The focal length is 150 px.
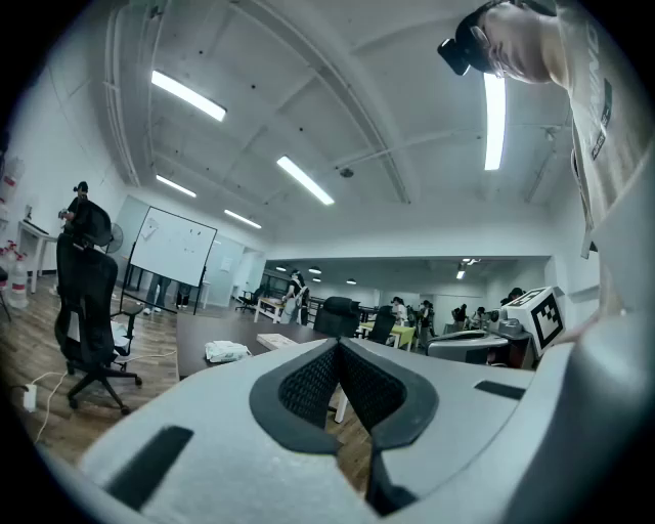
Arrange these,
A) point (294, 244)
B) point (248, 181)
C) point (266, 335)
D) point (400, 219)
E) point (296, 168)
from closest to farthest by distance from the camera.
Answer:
point (266, 335)
point (296, 168)
point (400, 219)
point (248, 181)
point (294, 244)

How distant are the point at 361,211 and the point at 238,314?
462.2 cm

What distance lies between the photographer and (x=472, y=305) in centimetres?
422.8

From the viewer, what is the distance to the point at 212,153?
277.5 centimetres

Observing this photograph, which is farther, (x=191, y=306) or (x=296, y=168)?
(x=191, y=306)

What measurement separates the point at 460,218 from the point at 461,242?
482 millimetres

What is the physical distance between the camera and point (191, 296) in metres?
3.774

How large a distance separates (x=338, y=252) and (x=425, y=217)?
2146 mm

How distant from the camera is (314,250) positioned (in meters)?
4.432

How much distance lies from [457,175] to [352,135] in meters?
2.043

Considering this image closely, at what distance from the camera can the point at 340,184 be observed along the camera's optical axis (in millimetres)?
3326

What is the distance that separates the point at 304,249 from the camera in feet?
15.495

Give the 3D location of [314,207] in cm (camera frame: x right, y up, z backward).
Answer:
(-52.8, 169.5, -458.6)

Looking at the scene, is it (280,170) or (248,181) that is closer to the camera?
(280,170)

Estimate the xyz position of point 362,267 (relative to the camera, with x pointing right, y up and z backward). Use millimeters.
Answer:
(1135, -197, -5622)

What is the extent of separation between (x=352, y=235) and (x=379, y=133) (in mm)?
2320

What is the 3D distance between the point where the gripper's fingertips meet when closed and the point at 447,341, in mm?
173

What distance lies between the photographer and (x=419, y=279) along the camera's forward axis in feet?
17.965

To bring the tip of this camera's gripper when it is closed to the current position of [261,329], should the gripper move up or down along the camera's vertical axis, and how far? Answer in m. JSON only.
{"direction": "down", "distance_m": 0.480}

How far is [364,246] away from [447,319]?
426.0cm

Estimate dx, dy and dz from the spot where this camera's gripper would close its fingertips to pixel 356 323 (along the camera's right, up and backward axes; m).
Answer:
(0.230, -0.541, -1.312)

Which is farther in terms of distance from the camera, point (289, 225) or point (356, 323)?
point (289, 225)

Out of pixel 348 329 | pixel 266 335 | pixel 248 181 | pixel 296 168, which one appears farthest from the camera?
pixel 248 181

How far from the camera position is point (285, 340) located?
0.905 meters

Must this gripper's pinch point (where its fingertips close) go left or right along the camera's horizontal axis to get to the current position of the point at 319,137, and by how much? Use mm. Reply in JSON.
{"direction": "left", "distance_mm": 223}

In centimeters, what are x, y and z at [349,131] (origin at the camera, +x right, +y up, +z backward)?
(28.8, 215.2, -209.3)

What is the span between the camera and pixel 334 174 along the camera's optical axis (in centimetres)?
305.1
